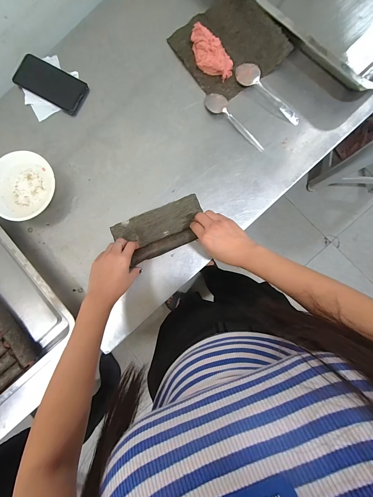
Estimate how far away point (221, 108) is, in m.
0.480
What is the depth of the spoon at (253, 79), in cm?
48.3
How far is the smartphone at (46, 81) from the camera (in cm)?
53.1
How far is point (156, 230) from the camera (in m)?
0.457
